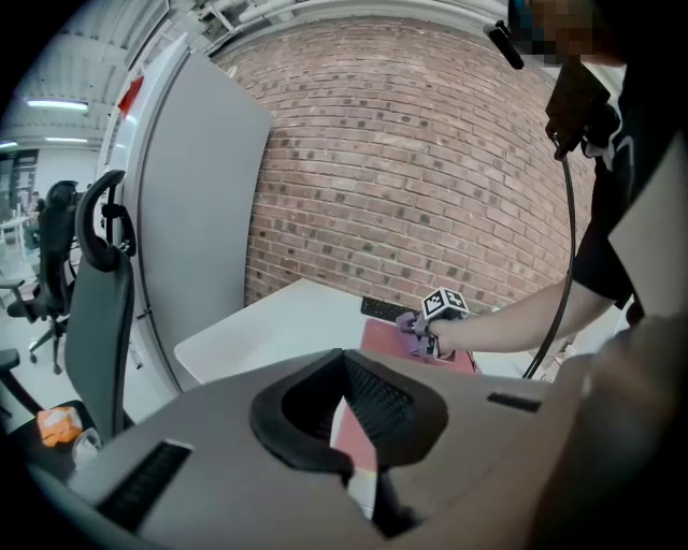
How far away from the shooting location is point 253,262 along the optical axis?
2.733ft

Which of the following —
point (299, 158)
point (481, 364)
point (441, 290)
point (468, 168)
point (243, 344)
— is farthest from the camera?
point (299, 158)

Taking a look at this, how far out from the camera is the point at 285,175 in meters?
0.683

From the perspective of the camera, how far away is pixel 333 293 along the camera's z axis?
690 mm

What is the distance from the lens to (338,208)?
667 mm

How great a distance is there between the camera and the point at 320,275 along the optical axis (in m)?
0.756

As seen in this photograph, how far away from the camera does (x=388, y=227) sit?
2.093 feet

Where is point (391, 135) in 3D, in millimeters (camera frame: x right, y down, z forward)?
(209, -569, 541)

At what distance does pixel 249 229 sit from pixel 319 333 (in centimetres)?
69.5

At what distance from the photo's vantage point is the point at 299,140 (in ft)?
2.058

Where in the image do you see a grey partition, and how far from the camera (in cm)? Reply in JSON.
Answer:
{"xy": [203, 216], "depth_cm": 45.6}

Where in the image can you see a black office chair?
(102, 290)

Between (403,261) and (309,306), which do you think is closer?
(309,306)

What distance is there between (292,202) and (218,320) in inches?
26.26

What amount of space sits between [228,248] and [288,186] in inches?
15.58

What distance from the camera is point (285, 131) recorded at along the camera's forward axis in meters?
0.628

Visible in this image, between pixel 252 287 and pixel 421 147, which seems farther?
pixel 252 287

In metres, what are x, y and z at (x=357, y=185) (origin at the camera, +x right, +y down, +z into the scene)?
(0.066, -0.362, 0.626)

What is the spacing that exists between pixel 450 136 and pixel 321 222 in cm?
68.2
